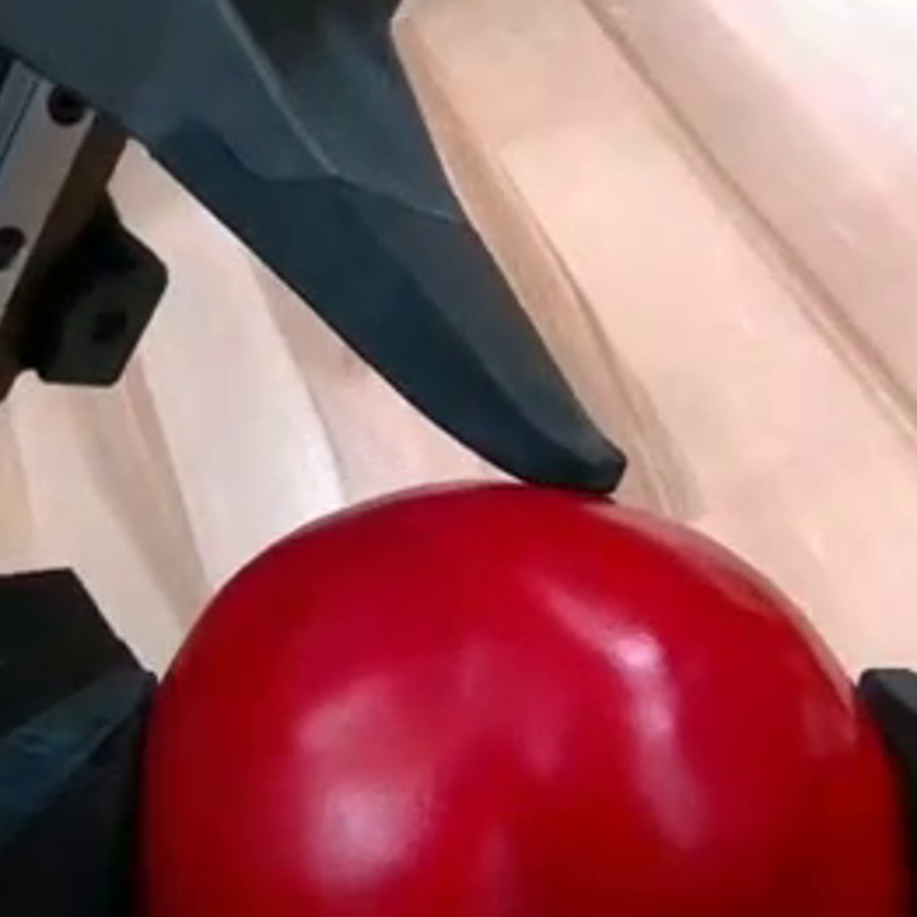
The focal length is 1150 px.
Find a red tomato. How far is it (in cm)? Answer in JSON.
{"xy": [523, 831], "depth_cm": 7.6}
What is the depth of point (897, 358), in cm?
29.3
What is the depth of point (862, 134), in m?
0.332
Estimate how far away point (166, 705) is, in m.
0.093
